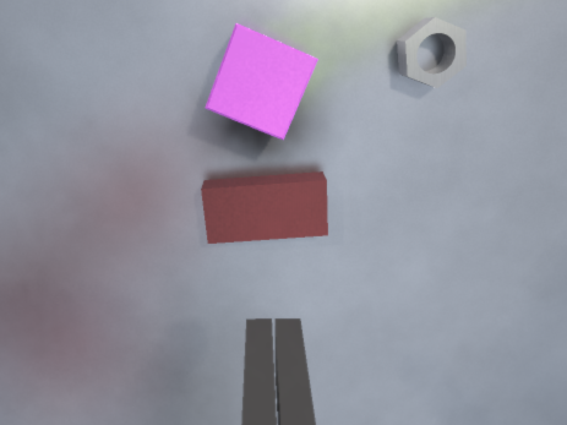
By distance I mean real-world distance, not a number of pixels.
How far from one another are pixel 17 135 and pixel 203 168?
0.091 meters

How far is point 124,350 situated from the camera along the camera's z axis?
27.1 cm

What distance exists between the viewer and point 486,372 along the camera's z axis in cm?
28.9

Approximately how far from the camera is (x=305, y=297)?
10.39 inches

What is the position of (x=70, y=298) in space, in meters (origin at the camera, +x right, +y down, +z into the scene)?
(-0.118, 0.047, 0.256)

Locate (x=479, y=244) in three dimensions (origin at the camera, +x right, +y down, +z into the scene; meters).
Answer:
(0.104, 0.017, 0.258)

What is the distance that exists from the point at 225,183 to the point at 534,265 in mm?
173

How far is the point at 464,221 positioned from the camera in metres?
0.252

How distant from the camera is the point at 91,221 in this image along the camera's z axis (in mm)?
241

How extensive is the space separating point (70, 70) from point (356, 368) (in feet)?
0.733

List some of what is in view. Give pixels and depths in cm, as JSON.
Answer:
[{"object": "nut", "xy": [448, 60], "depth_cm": 21.4}, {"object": "block", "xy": [265, 207], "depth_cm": 22.8}]

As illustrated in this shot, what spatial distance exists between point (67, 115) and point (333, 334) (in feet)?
0.603

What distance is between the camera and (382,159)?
0.780ft

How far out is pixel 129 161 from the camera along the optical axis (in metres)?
0.231

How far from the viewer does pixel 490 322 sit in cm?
27.6
